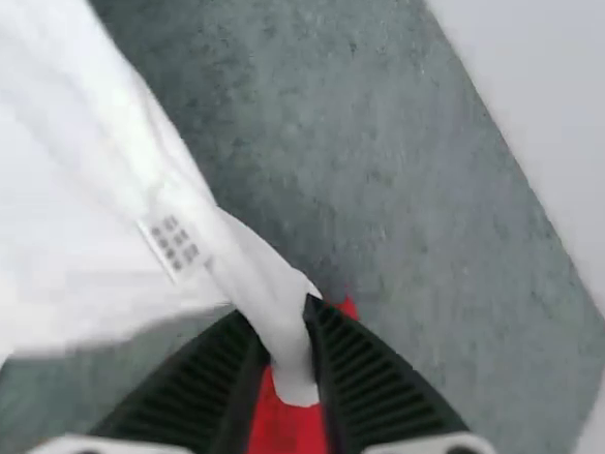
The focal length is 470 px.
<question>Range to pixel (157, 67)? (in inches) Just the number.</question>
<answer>10.8</answer>
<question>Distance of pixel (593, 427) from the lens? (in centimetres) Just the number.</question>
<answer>50.4</answer>
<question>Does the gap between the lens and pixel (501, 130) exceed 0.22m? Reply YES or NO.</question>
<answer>YES.</answer>
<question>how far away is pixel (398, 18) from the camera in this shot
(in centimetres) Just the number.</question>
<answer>37.5</answer>
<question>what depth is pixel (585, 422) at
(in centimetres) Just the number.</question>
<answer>50.9</answer>
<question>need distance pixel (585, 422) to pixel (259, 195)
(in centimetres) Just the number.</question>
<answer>46.5</answer>
